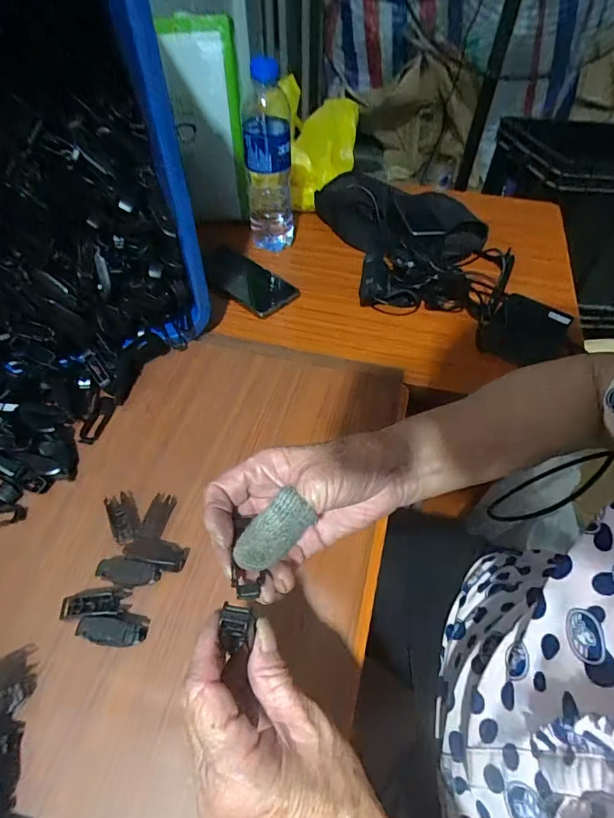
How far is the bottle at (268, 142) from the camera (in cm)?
59.0
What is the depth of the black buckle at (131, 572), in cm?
36.0
